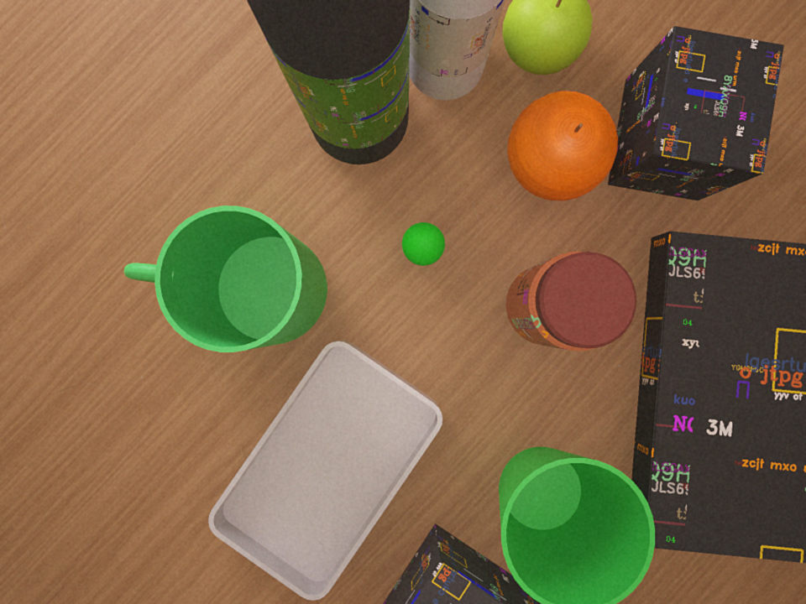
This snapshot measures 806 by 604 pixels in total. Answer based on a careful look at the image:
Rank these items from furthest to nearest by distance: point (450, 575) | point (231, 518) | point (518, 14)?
point (231, 518) → point (518, 14) → point (450, 575)

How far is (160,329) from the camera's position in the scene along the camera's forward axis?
0.423m

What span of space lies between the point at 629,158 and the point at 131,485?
0.435m

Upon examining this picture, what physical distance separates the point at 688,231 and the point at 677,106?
11.3cm

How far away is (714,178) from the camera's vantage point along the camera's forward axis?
369 mm

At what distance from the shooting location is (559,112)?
36.0 centimetres

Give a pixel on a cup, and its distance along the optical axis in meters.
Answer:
(573,528), 0.401 meters

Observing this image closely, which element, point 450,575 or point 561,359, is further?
point 561,359

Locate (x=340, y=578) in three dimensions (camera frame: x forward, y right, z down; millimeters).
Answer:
(416, -47, 207)

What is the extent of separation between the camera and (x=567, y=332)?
0.318 metres

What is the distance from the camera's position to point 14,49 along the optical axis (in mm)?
431

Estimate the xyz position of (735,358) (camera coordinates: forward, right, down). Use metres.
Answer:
(0.389, 0.232, 0.040)

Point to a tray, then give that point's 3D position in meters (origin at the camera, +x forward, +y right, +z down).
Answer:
(326, 469), at (0.416, -0.057, 0.125)

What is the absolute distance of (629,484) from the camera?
32.8cm

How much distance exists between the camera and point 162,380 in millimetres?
422

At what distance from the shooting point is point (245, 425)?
0.420m

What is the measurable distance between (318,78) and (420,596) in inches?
12.17

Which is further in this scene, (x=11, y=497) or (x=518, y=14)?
(x=11, y=497)

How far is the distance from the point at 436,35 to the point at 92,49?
27.9cm
